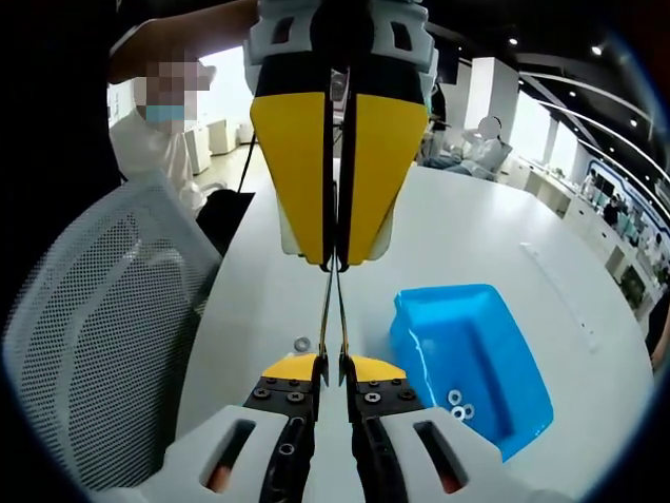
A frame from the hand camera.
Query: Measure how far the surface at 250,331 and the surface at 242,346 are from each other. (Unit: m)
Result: Around 0.018 m.
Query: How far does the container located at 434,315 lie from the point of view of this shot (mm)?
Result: Around 204 mm.
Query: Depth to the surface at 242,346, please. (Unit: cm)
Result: Around 18.7 cm.
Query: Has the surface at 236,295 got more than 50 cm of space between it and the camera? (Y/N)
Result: N.
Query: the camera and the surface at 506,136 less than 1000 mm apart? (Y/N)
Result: N.
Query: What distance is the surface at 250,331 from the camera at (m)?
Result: Around 0.201 m.
